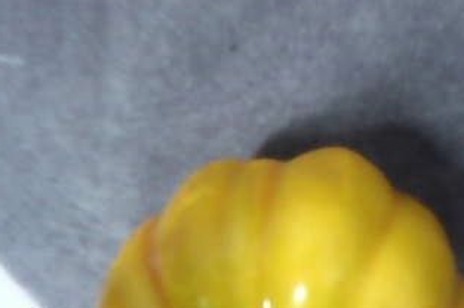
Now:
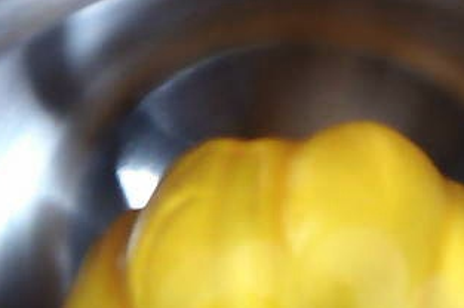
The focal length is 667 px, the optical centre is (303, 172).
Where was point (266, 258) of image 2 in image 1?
moved
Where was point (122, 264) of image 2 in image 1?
moved
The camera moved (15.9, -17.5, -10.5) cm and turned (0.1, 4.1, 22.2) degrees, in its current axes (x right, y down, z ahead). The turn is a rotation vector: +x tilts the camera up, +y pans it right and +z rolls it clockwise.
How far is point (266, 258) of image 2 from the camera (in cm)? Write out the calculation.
In image 1: it moved, so can't triangulate
Depth by eye ≈ 8.3 cm
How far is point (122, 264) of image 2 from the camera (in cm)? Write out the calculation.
In image 1: it moved, so can't triangulate
Depth by eye ≈ 9.2 cm
